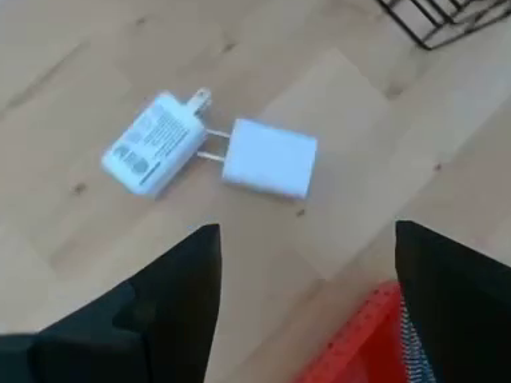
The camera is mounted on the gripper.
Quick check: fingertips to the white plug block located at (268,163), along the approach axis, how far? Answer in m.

0.109

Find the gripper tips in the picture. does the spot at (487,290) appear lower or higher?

lower

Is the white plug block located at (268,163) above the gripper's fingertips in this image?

yes

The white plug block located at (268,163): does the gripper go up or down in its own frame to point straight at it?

down

